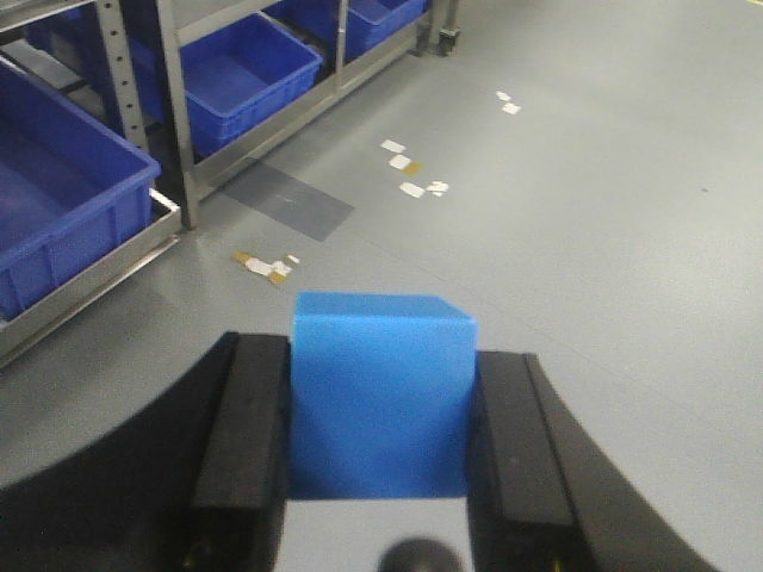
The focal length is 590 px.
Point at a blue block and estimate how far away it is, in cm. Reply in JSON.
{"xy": [383, 364], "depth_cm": 11.0}
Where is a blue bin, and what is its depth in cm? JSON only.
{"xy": [75, 184], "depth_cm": 122.4}
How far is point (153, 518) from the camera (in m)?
0.065
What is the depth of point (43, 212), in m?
1.164
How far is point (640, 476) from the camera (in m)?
1.170
